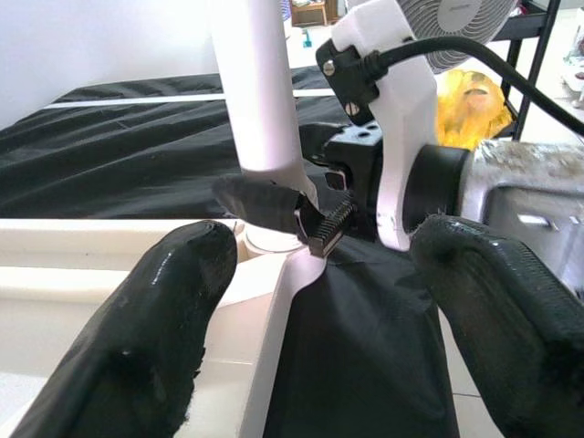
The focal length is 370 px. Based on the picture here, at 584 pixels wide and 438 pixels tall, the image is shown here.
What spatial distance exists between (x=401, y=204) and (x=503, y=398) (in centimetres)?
10.9

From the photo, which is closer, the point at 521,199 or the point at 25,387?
the point at 521,199

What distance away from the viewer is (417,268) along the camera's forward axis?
100mm

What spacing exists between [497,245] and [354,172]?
0.12 meters

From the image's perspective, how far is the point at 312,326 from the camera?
232 mm

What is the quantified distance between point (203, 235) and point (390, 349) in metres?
0.16

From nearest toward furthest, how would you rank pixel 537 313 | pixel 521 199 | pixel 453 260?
pixel 537 313, pixel 453 260, pixel 521 199

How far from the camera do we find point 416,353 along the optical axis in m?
0.21

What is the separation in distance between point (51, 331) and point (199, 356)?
22.0 cm

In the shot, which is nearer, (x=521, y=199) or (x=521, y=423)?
(x=521, y=423)

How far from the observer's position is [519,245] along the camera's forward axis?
72 millimetres

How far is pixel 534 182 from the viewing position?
0.14m

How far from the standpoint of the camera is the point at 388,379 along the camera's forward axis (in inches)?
7.84

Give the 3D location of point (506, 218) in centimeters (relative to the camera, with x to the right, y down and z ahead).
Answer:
(8.2, 0.1, 14.7)

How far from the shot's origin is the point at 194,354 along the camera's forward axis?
7.3 cm

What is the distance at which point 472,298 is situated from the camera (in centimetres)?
7.5

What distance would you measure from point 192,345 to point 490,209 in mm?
130

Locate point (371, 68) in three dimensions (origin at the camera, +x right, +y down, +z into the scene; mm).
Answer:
(28, -58, 148)

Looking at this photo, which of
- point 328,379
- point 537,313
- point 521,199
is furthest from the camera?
point 328,379

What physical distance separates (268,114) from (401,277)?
0.14 m

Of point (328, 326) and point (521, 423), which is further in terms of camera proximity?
point (328, 326)

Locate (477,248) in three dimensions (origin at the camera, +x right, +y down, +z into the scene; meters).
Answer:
(0.035, 0.007, 0.074)

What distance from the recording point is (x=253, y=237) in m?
0.25
